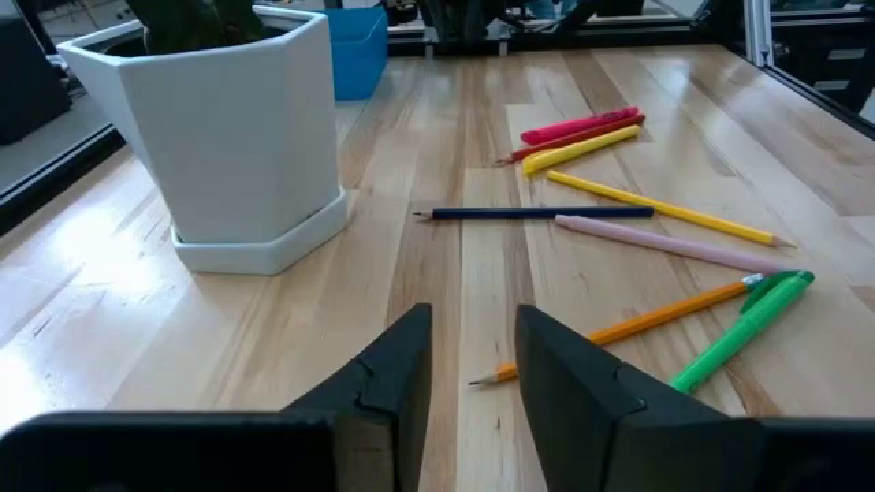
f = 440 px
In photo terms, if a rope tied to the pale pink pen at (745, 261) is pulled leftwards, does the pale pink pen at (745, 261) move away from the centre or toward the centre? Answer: toward the centre
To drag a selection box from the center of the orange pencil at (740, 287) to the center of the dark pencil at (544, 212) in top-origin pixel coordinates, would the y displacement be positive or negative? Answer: negative
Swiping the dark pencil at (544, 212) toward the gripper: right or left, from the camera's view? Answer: left
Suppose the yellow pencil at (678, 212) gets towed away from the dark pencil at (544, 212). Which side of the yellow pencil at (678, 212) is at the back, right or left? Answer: left
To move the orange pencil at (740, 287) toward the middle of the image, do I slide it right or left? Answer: left
